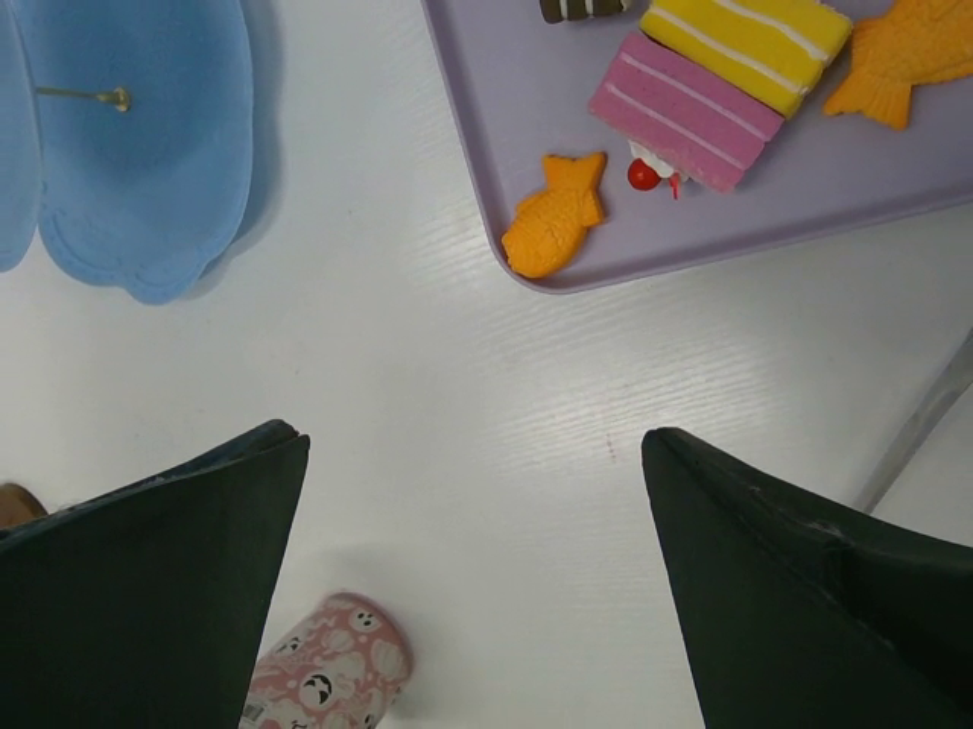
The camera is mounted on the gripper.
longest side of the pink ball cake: 6 centimetres.
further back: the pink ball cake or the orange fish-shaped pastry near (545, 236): The orange fish-shaped pastry.
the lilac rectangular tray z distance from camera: 27 centimetres.
